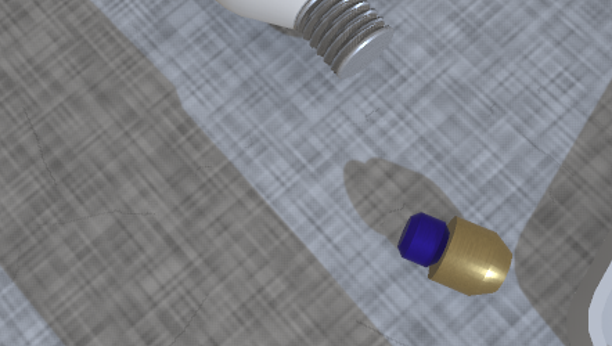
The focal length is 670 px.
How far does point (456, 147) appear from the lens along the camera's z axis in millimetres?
264

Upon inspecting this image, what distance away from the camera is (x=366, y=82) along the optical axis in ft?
0.887

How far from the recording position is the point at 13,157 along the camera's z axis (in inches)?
9.99

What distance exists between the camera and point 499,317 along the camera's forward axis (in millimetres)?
247

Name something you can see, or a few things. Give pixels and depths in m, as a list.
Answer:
- plug (456, 253): 0.228 m

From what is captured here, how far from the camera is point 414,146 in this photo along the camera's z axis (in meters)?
0.264

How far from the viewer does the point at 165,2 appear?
276 mm

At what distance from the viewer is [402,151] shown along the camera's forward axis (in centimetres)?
26.3
